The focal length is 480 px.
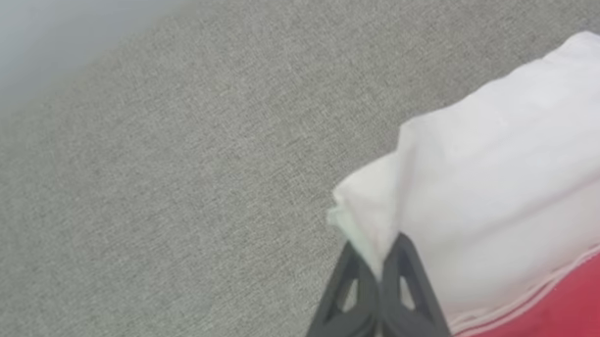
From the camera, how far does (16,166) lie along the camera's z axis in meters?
0.311

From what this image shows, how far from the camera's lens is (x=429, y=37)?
0.856ft

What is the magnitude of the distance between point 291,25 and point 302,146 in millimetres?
85

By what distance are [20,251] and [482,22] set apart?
27.7 cm

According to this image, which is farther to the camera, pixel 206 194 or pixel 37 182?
pixel 37 182

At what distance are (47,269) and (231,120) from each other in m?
0.121

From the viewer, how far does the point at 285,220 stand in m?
0.237

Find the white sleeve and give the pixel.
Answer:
[546, 160]

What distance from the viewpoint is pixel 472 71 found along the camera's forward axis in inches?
9.57

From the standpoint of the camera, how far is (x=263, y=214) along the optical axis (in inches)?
9.57

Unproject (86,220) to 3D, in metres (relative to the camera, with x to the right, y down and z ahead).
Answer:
(-0.110, 0.028, 0.274)

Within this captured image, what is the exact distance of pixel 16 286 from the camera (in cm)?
27.0

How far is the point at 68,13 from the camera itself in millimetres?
488

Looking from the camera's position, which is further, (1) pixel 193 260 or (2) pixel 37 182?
(2) pixel 37 182

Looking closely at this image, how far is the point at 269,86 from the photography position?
0.279 metres

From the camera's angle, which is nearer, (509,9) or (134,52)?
(509,9)

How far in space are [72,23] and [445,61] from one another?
373mm

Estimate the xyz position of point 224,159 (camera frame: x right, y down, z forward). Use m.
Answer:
(-0.039, -0.004, 0.265)
